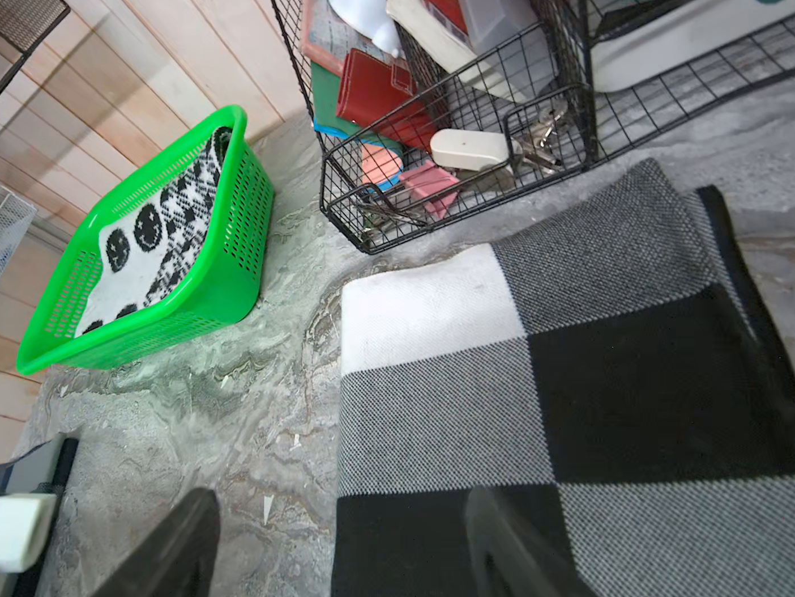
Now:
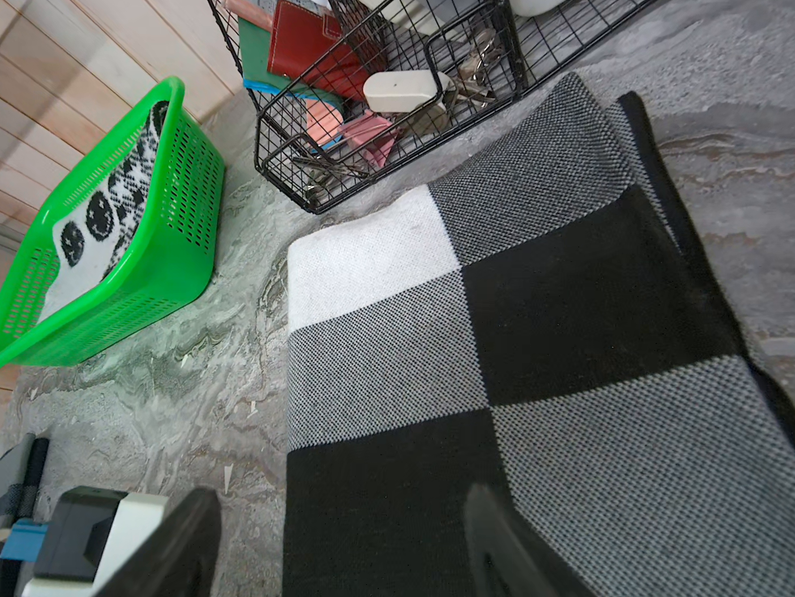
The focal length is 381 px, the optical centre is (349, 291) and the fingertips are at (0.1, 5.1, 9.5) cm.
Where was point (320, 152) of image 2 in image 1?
[382, 197]
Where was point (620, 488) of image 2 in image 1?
[697, 590]
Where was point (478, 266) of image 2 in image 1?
[546, 337]
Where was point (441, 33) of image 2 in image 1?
[518, 103]
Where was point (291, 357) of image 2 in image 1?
[344, 399]
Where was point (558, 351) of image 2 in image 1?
[631, 438]
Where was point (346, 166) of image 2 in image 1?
[407, 215]
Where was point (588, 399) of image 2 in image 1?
[663, 492]
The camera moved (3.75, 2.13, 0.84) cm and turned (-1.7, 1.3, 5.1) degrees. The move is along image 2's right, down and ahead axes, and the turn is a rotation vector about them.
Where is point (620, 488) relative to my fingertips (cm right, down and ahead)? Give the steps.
Match in image 1: (697, 590)
Lens distortion: small
Corrected for the turn = (697, 590) rotated by (1.7, -1.3, -5.1) degrees = (698, 536)
Shift in x = 698 - 620 = 78 px
Pixels from centre = 698 - 349 = 349 px
Depth = (focal length * move right - pixels from centre * move ahead) / shift = (381 * 3.75 - 349 * 0.84) / 78 = (1428.75 - 293.16) / 78 = 1135.59 / 78 = 14.6 cm
Right of the camera: about 10.5 cm
Down from the camera: about 7.1 cm
Offset = (right, down, depth) - fingertips = (10.5, 7.1, 14.6) - (0.1, 5.1, 9.5) = (10.4, 2.0, 5.1) cm
Between the fingers? no
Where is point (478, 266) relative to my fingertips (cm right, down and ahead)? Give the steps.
Match in image 1: (546, 337)
Lens distortion: small
Corrected for the turn = (546, 337) rotated by (1.7, -1.3, -5.1) degrees = (537, 308)
Shift in x = 537 - 478 = 59 px
Pixels from centre = 537 - 349 = 188 px
Depth = (focal length * move right - pixels from centre * move ahead) / shift = (381 * 3.75 - 188 * 0.84) / 59 = (1428.75 - 157.92) / 59 = 1270.83 / 59 = 21.5 cm
Right of the camera = (x - centre x) * depth / focal length = (478 - 349) * 21.5 / 381 = 7.3 cm
Down from the camera = (y - centre y) * depth / focal length = (266 - 291) * 21.5 / 381 = -1.4 cm
Offset = (right, down, depth) - fingertips = (7.3, -1.4, 21.5) - (0.1, 5.1, 9.5) = (7.2, -6.5, 12.0) cm
Between the fingers? no
